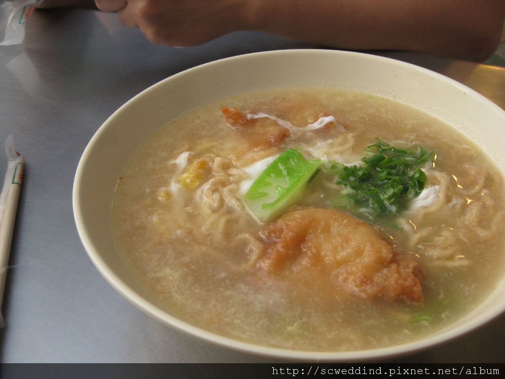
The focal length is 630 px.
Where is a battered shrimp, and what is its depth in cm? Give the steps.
Pixel: (337, 255)
Edges: (260, 232), (419, 281)
Apparent size = √((419 - 260)² + (281 - 232)²) = 166 px
Real size ≈ 7.0 cm
Distance from the camera = focal length × real size / apparent size = 630 × 7.0 / 166 = 26.6 cm
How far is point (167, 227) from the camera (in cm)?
28.7
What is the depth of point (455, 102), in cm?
33.6
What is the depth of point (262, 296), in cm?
25.8
